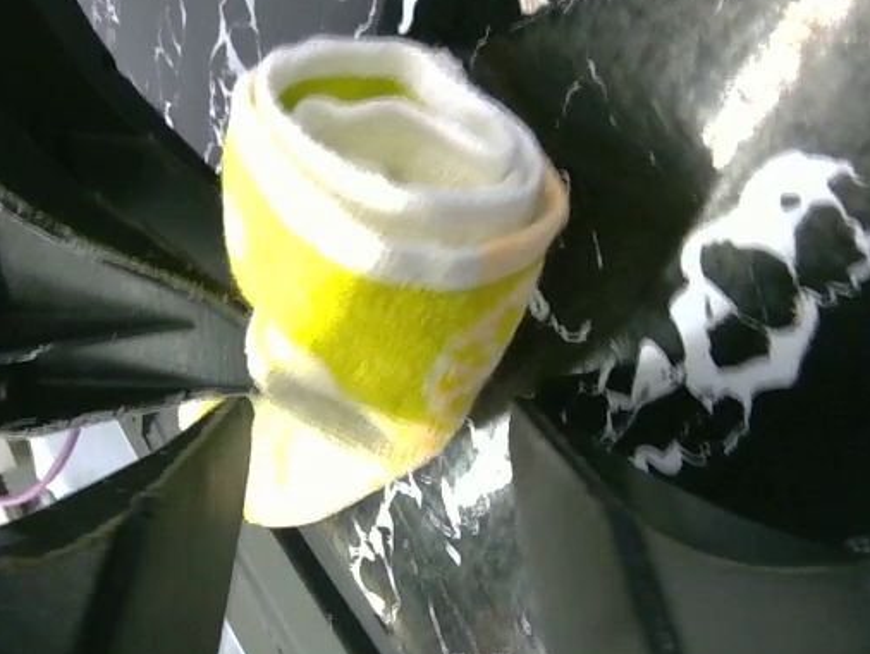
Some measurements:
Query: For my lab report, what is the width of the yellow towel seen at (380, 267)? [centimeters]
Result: 5.2 cm
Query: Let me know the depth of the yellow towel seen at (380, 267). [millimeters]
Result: 97 mm
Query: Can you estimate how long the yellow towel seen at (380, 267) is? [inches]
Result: 3.1 in
